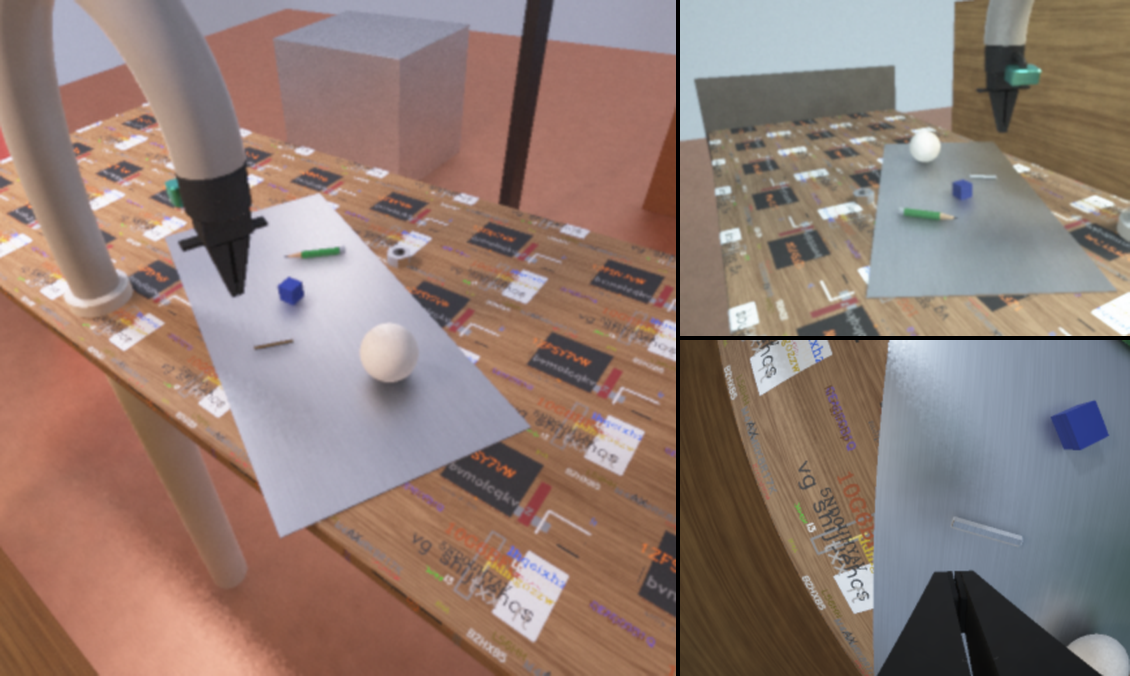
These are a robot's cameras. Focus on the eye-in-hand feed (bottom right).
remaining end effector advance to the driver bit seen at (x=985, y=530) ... 8.5 cm
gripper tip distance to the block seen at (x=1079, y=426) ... 12.8 cm
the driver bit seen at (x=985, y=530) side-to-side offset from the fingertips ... Right: 3.1 cm
